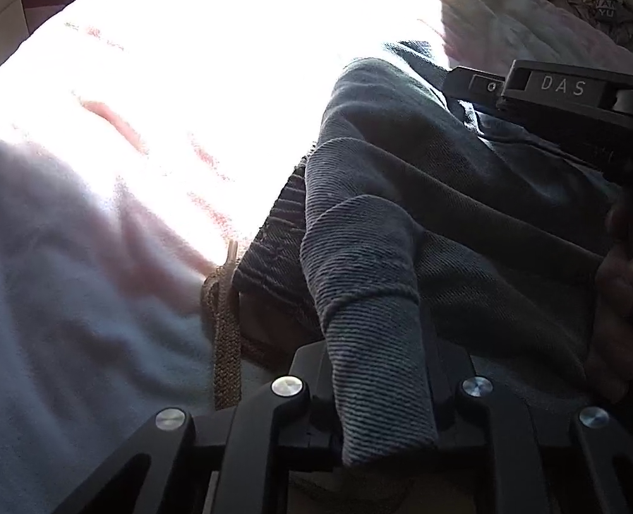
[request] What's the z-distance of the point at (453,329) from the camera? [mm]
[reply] 125 mm.
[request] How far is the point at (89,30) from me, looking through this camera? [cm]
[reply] 25.2 cm.
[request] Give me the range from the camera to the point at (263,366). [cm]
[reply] 15.6 cm.
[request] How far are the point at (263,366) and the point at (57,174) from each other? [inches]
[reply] 6.4 in.
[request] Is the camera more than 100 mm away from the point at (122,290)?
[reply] Yes.
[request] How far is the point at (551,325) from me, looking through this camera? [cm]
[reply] 12.7 cm.
